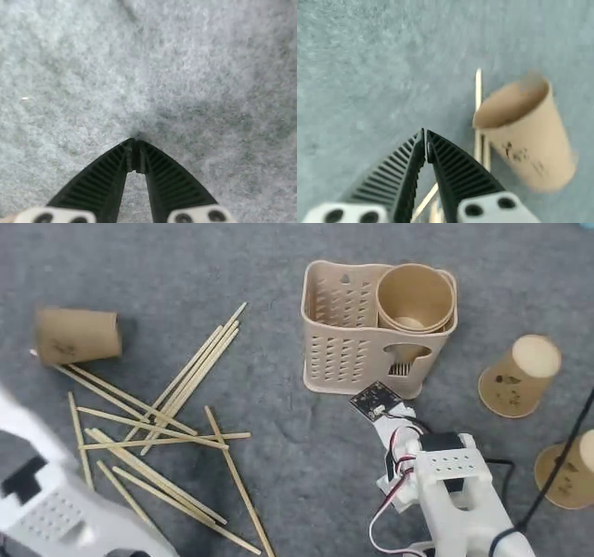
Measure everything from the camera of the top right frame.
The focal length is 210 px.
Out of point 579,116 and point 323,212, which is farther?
point 579,116

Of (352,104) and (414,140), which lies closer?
(414,140)

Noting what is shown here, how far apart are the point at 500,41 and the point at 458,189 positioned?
18.7 cm

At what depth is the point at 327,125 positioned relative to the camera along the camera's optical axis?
201mm

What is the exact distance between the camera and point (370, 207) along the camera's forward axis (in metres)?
0.073

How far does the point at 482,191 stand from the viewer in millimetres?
85

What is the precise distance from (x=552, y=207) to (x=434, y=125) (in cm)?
17.7

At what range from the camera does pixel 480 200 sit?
77 mm

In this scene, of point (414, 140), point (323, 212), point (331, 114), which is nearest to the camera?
point (323, 212)

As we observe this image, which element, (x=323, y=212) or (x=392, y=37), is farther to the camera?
(x=392, y=37)

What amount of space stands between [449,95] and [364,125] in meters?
0.090

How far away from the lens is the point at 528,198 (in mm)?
248

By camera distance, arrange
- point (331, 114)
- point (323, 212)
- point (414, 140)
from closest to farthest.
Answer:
point (323, 212) < point (414, 140) < point (331, 114)

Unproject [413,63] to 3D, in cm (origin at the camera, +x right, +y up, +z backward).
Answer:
(-2.7, 4.6, -21.4)

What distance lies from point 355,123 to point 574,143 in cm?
25.4

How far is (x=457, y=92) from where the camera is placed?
0.727 feet

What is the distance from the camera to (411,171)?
0.325 ft

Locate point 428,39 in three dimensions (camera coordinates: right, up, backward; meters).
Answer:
(-0.013, 0.072, -0.216)

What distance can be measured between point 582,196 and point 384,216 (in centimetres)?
28.2

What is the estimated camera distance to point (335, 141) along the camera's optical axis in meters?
0.202

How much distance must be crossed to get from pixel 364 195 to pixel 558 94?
24.5 cm

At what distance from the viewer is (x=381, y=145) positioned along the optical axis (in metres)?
0.210

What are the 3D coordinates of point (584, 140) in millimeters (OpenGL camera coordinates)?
(177, -38, -261)
